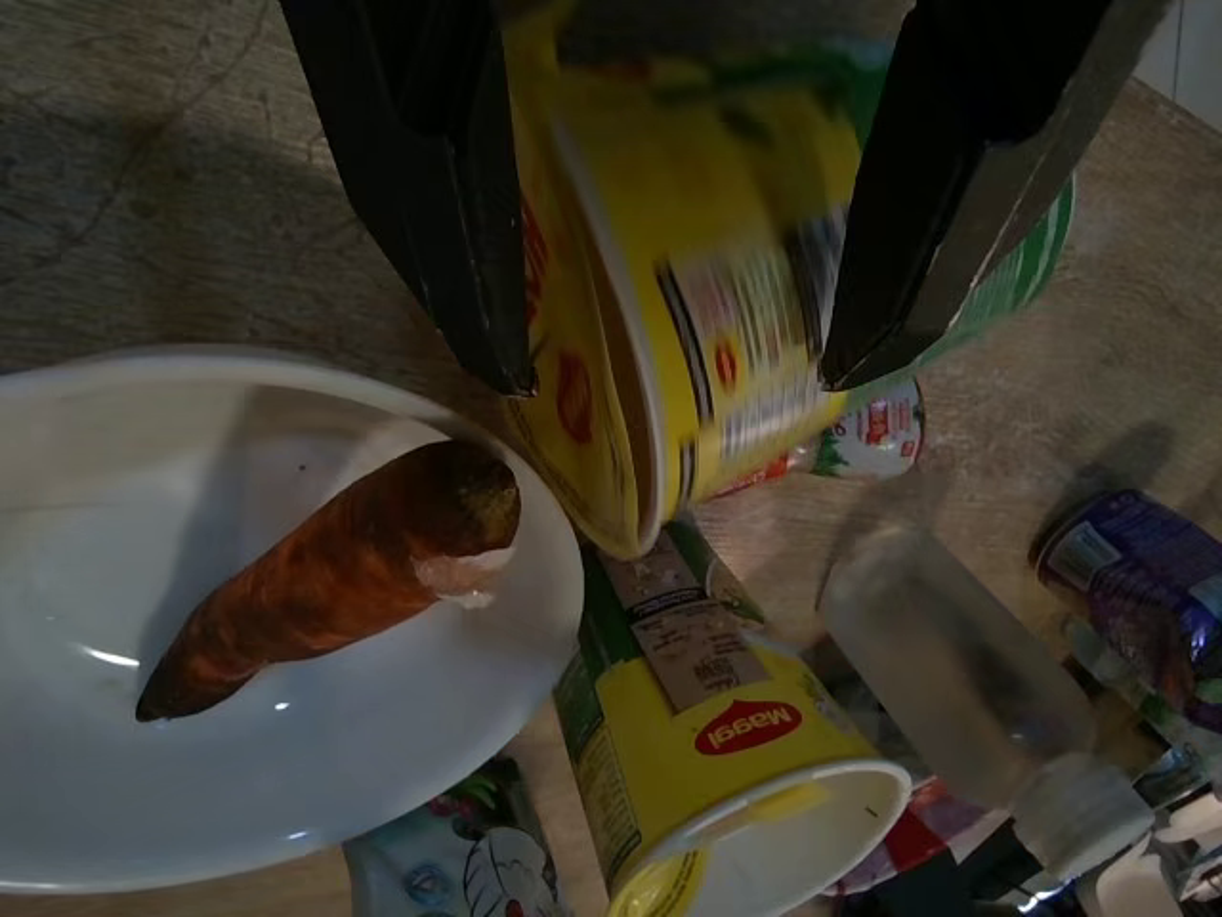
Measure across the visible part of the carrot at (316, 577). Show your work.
Actual size ≈ 2.6 cm
Edges: (296, 530), (345, 644)
Size in pixels = sqrt((345 - 296)^2 + (644 - 530)^2) = 124 px
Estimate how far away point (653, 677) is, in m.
0.205
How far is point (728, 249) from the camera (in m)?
0.111
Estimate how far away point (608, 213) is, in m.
0.107
